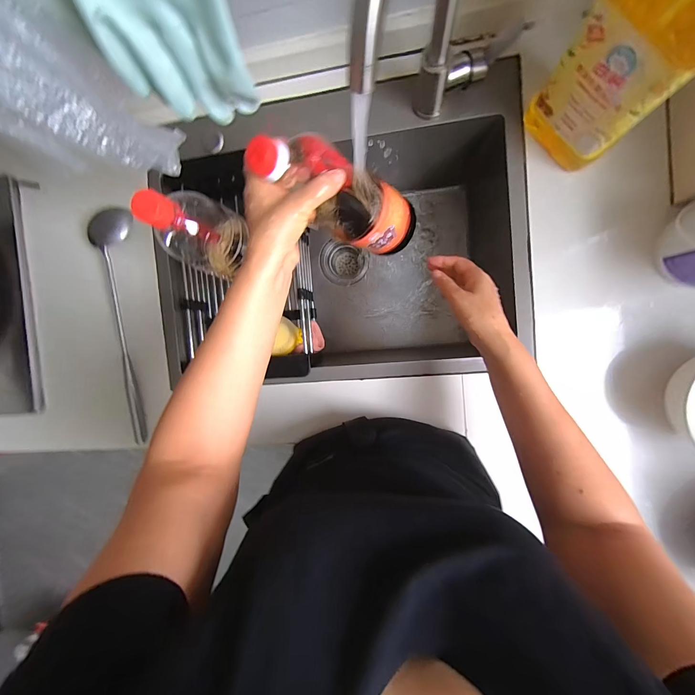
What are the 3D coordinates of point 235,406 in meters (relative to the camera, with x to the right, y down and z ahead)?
(-0.107, 0.056, 0.300)

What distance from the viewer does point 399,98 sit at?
483mm

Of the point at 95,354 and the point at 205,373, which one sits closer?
the point at 205,373

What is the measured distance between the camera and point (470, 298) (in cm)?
36.3

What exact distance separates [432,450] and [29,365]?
713 mm

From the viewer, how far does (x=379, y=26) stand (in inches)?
8.33

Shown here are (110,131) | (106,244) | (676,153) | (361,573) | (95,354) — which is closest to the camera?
(361,573)

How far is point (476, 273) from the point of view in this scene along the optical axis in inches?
15.17

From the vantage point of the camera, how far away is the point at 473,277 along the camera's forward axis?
0.382 meters

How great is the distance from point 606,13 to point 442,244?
1.287 feet

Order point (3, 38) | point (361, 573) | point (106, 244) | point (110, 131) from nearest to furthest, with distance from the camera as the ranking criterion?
point (361, 573), point (3, 38), point (110, 131), point (106, 244)

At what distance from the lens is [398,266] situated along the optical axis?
67.8cm

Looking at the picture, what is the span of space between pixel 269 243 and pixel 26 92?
0.679ft

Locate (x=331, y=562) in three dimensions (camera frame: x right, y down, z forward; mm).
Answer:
(-10, 132, 193)

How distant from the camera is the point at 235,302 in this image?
11.81 inches

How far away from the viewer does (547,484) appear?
313 millimetres

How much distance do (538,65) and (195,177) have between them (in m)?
0.586

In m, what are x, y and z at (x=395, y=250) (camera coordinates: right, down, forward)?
(0.070, -0.140, 0.453)

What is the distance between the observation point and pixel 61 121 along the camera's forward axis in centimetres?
26.0

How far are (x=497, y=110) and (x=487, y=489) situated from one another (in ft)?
1.703

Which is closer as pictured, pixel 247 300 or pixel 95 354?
pixel 247 300

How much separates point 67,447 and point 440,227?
2.915ft

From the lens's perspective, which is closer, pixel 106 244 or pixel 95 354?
pixel 106 244
